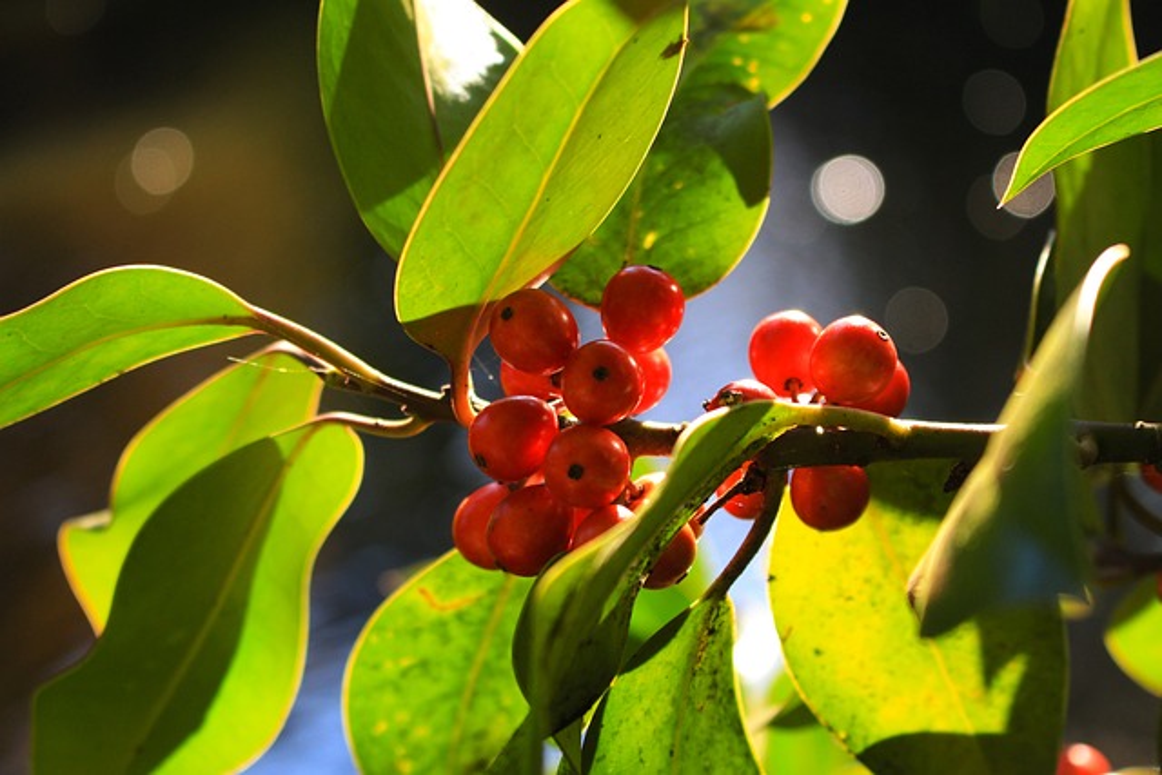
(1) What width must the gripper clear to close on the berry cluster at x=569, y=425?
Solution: 2.5 cm.
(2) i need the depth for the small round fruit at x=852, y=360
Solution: 20.2 cm.
